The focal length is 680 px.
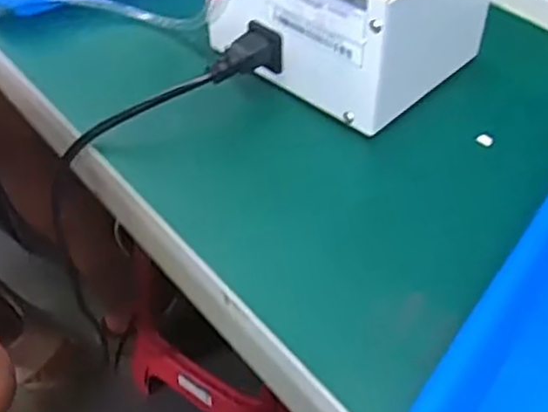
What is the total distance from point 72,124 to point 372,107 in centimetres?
20.0

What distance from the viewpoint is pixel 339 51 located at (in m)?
0.418

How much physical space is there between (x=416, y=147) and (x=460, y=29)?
89 millimetres

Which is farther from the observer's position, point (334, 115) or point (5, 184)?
point (5, 184)

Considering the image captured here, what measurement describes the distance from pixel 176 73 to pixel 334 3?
0.144 m

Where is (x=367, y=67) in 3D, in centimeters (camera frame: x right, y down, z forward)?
(5.7, -8.4, 40.9)

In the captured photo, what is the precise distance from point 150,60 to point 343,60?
0.167m

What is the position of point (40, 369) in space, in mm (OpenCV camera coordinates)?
(-383, 267, 1127)

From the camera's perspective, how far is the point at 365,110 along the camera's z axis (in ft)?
1.416

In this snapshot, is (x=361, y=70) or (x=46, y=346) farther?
(x=46, y=346)

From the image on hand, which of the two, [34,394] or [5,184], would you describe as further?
[34,394]

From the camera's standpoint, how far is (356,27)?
39.6 cm

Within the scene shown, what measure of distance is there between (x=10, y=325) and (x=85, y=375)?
15.0cm

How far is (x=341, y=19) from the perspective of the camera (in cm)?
40.1

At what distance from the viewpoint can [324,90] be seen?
45.0 centimetres

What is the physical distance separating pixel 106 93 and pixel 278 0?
141 mm

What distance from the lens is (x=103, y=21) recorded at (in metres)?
0.561

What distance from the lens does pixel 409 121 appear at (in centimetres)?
46.3

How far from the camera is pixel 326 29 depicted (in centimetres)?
41.5

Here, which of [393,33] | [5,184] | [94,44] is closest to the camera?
[393,33]

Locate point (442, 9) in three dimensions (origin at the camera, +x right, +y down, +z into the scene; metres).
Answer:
(0.106, -0.124, 0.422)

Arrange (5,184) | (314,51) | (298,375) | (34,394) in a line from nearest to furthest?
(298,375), (314,51), (5,184), (34,394)

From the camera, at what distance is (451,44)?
46.4 centimetres
